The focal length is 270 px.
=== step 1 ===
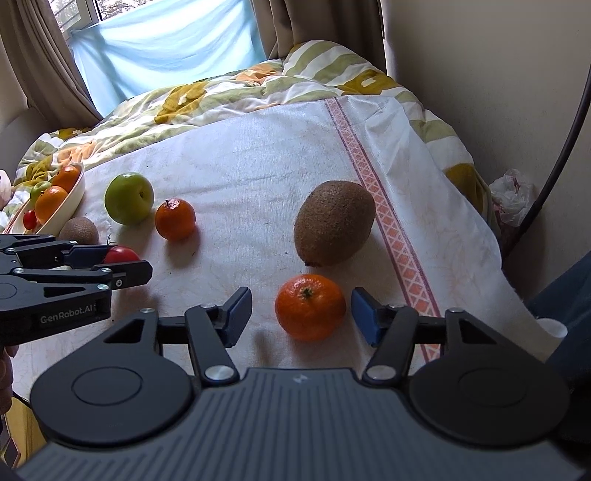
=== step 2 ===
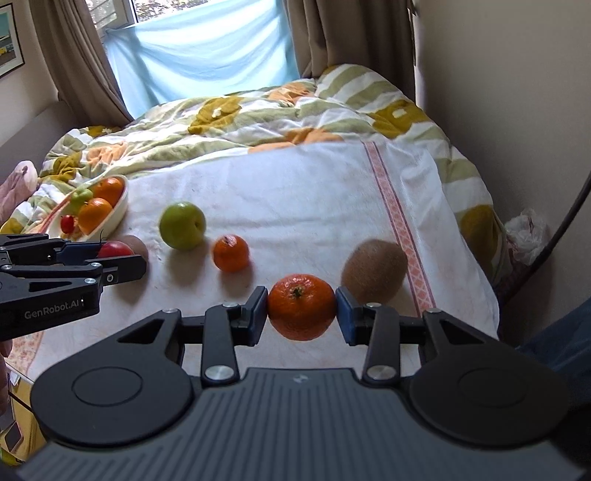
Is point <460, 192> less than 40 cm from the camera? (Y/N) N.
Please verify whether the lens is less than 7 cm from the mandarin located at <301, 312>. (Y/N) N.
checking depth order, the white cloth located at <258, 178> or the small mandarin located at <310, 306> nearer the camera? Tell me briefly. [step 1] Looks like the small mandarin.
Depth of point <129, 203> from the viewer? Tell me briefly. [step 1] Point <129, 203> sits about 23.0 cm away.
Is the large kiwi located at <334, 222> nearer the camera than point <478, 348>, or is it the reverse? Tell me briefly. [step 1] Looks like point <478, 348>.
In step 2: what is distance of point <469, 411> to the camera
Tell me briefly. It's about 3.8 cm away.
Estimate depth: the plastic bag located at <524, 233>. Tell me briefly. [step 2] I'd say 53.7 cm.
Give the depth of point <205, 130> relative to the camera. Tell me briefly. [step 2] It's about 96.2 cm away.
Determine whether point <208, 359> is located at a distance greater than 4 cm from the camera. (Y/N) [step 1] Y.
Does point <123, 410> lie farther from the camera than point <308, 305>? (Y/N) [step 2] N.
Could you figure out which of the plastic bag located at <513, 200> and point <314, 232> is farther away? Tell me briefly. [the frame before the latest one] The plastic bag located at <513, 200> is the more distant one.
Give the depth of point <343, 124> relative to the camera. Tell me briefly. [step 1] I'd estimate 30.8 cm.
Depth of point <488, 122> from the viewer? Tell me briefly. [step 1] 62.2 cm or so.
